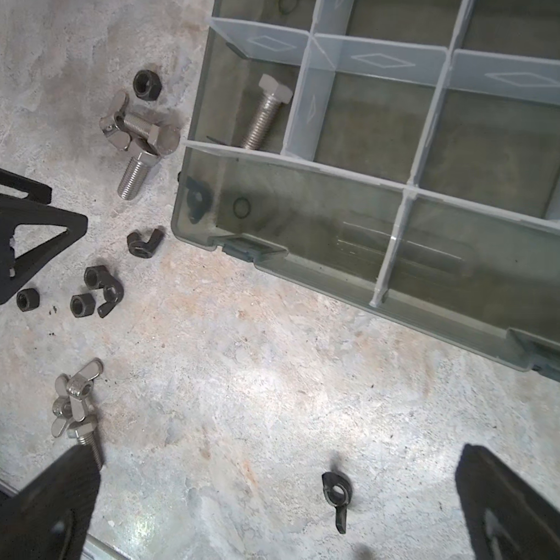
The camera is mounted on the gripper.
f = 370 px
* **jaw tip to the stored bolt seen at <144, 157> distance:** 26.7 centimetres
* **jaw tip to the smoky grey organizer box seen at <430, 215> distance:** 18.9 centimetres
